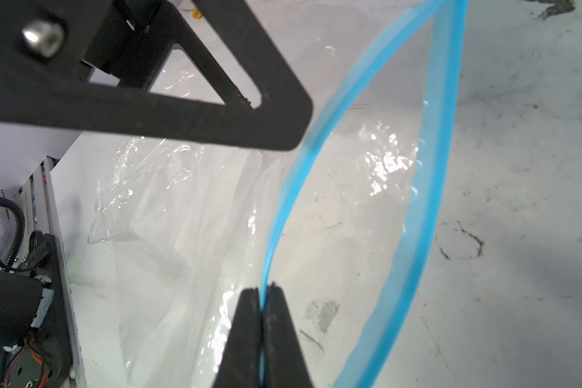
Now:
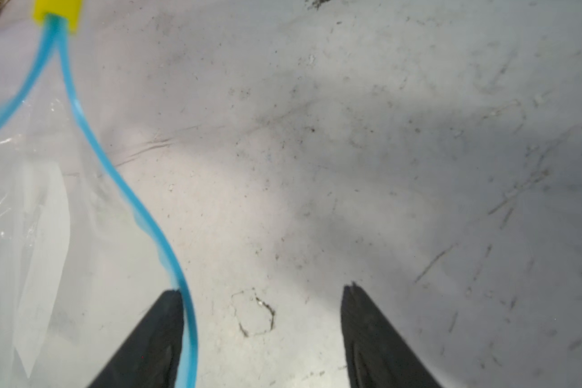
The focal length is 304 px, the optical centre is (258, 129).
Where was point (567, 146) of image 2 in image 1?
out of view
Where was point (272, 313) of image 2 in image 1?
[480, 243]
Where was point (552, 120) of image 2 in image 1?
out of view
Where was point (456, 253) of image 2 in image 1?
out of view
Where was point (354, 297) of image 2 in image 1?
on the gripper
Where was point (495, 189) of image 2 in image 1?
out of view
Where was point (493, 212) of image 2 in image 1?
out of view
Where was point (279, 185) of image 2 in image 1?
[493, 145]
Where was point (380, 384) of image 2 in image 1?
on the gripper
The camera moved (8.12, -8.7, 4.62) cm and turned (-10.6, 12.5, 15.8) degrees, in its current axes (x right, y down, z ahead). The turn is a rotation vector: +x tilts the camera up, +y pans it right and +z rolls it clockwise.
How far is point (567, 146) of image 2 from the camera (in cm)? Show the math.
In image 1: out of view, so can't triangulate
Estimated depth ≈ 10.9 cm
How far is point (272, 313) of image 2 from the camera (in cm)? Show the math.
In image 1: (480, 243)
Lens distortion: small, but non-square pixels can throw off triangulation
Estimated depth ≈ 14.5 cm
